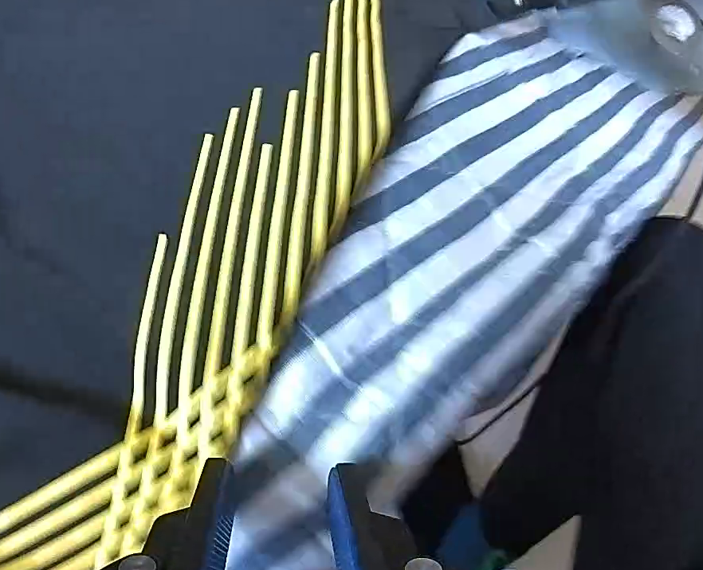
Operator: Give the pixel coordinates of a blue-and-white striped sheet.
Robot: x=480, y=217
